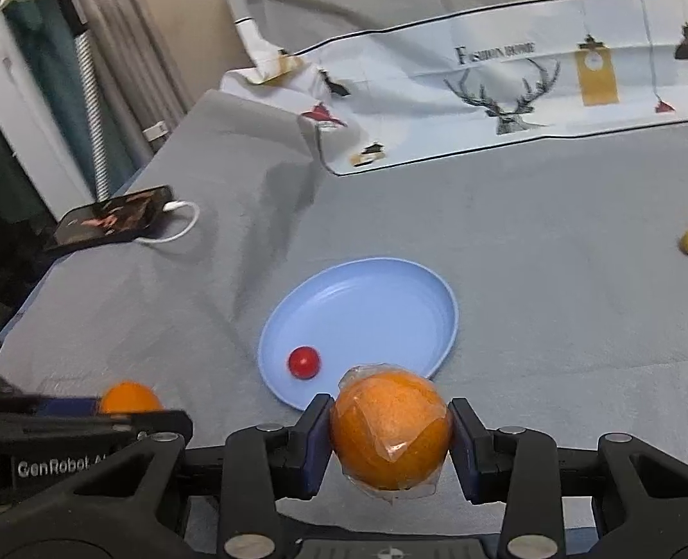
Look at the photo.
camera to the point at (54, 436) distance pls
Tell me briefly. Roughly 12.3 cm.
The point at (495, 287) and the point at (464, 395): which is further from the camera? Tell me briefly. The point at (495, 287), I'd say.
Given 56 cm, is the point at (171, 85) nearer the camera than that? (Y/N) N
